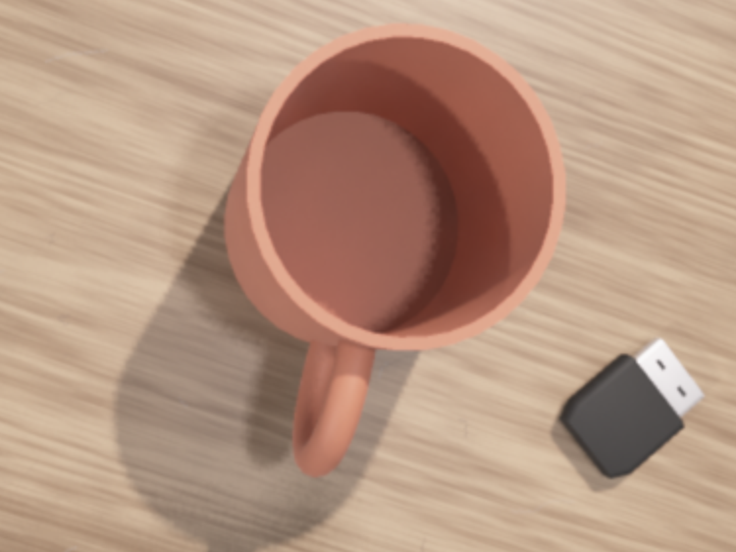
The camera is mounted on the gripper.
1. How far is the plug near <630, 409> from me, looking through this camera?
About 33.8 centimeters.
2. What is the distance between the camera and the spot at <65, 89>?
About 31.8 centimeters.
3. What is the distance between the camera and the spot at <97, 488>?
About 31.2 centimeters.
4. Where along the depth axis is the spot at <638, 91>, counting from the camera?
About 35.5 centimeters.
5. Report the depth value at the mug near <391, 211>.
About 33.2 centimeters.
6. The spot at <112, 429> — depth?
About 31.4 centimeters.
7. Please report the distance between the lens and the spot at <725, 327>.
About 35.6 centimeters.
